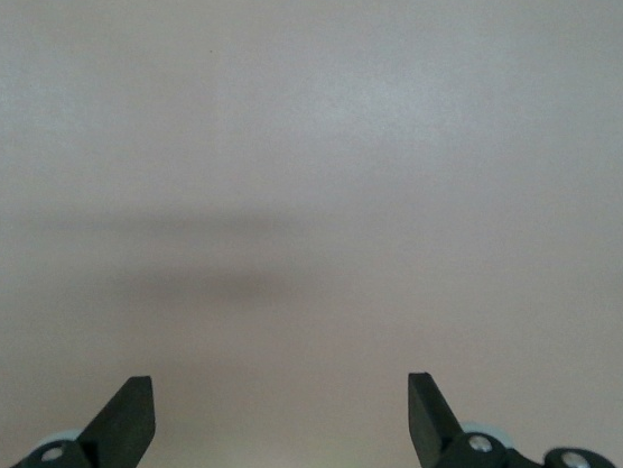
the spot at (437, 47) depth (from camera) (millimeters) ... 563
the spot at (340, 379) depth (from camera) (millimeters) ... 657
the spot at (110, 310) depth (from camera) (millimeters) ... 638
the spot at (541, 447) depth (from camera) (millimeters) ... 676
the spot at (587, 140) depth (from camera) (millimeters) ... 586
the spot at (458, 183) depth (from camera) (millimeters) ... 598
